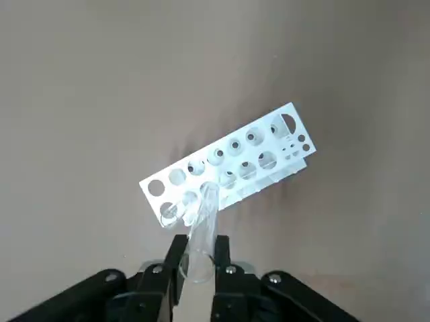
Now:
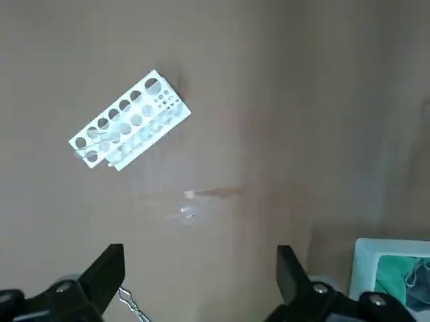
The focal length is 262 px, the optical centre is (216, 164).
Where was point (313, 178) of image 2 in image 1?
out of view
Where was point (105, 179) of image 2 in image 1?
[166, 232]
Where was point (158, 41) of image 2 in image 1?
[280, 63]
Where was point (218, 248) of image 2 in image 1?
out of view
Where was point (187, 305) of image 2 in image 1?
out of view
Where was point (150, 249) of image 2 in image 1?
out of view
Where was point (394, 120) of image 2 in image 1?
out of view
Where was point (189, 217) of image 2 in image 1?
hidden
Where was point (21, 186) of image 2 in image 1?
[52, 220]
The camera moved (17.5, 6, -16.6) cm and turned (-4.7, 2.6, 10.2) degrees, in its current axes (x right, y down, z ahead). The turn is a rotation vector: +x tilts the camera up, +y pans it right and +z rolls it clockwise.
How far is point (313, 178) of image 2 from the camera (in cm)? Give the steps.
Same point in image 1: out of view, so can't triangulate
Estimated depth ≈ 61.7 cm
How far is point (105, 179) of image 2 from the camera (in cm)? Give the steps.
Same point in image 1: (166, 232)
Lens distortion: small
Corrected for the turn = (166, 232) rotated by (4.7, -2.6, -10.2) degrees = (166, 219)
Disparity in x = 166 - 105 = 61 px
Pixels from centre = 166 - 216 = -50 px
Depth = (focal length · move right - pixels from centre · move ahead) / disparity = (262 · 17.5 - (-50) · (-16.6)) / 61 = (4585 - 830) / 61 = 3755 / 61 = 61.6 cm
